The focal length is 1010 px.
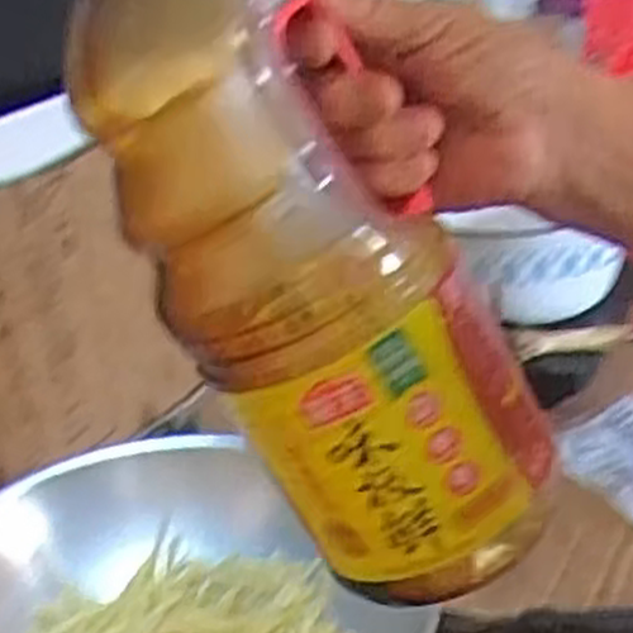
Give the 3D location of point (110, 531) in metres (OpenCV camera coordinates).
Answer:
(-0.142, 0.149, 0.689)

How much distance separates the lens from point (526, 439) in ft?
1.285

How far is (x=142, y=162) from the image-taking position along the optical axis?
36.8 centimetres

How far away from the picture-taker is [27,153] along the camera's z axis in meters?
0.776

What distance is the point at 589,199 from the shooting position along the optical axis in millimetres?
382

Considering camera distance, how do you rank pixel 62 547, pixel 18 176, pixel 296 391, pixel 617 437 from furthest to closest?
pixel 617 437 → pixel 18 176 → pixel 62 547 → pixel 296 391

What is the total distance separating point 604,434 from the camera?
925 mm

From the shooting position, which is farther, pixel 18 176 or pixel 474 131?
pixel 18 176

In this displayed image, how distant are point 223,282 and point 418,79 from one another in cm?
10.4

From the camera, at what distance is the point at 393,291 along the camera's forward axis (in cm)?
35.4

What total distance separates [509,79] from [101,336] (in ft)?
2.170

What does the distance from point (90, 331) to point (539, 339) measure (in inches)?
17.12

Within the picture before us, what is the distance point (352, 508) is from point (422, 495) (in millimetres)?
28

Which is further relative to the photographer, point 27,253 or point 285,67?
point 27,253

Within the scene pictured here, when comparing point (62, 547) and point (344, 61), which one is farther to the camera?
point (62, 547)

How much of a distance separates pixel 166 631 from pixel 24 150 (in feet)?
1.234

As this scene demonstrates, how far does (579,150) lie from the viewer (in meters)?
0.379

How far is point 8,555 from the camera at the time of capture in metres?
0.656

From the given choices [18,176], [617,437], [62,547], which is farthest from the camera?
[617,437]

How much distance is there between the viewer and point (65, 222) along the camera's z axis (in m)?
0.862

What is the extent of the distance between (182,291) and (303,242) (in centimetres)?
4.5

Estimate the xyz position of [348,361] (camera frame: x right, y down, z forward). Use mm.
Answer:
(11, 16, 351)

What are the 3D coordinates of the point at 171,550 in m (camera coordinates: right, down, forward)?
(-0.102, 0.164, 0.700)
